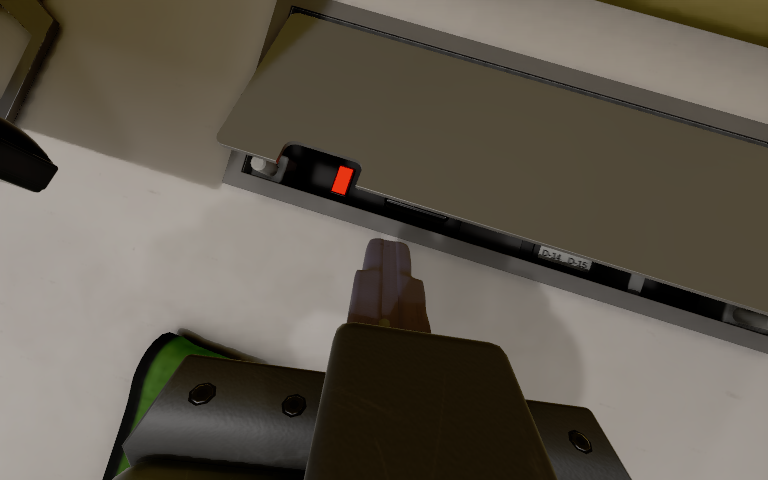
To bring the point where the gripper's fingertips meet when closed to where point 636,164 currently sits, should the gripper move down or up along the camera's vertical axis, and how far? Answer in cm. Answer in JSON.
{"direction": "up", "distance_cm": 5.7}

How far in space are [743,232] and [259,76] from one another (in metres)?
0.294

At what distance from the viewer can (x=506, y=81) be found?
0.201m

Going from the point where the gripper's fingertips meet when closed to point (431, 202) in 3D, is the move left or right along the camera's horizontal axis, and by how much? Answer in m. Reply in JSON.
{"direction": "right", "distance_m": 0.025}

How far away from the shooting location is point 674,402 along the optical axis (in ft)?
0.662

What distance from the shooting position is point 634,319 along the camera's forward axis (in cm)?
20.3

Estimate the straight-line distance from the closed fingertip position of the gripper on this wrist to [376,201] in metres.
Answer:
0.111

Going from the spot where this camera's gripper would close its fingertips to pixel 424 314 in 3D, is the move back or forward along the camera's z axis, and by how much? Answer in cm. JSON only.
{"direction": "back", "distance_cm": 5.0}

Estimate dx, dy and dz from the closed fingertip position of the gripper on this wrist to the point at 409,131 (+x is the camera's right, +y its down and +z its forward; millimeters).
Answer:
(15, -76, 24)

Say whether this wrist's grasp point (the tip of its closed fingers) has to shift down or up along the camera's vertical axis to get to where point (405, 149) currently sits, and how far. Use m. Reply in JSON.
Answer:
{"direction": "up", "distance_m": 0.064}

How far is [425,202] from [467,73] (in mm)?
99

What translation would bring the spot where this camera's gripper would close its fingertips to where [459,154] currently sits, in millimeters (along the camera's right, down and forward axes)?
(43, -61, 21)

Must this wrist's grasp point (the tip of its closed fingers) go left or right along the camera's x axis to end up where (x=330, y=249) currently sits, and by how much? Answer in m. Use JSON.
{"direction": "left", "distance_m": 0.037}

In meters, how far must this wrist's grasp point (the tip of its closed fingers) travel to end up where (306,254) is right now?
0.076

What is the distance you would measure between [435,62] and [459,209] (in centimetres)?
10.5

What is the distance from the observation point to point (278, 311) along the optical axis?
0.699ft

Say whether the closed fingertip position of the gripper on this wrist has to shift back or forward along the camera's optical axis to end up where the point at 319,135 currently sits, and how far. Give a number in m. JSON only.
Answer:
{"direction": "forward", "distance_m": 0.019}

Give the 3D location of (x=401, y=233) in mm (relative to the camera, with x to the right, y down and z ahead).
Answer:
(12, -4, 207)

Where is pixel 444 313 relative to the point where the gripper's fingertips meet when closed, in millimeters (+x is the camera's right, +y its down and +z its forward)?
(40, 37, 50)

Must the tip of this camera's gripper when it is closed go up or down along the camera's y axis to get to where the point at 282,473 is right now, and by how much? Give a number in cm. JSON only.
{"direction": "down", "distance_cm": 2.8}
